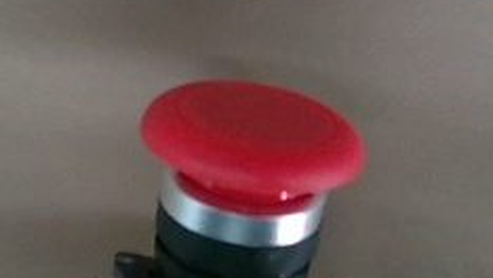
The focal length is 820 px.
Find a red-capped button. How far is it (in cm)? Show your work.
Location: (258, 144)
Opposite edges: (148, 146), (363, 146)
Size in the image = 363 - 148 = 215 px
Physical size: about 3.9 cm
Distance = focal length * physical size / size in the image = 820 * 3.9 / 215 = 14.9 cm
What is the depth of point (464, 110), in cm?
22.3
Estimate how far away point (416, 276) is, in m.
0.232
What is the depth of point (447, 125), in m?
0.224
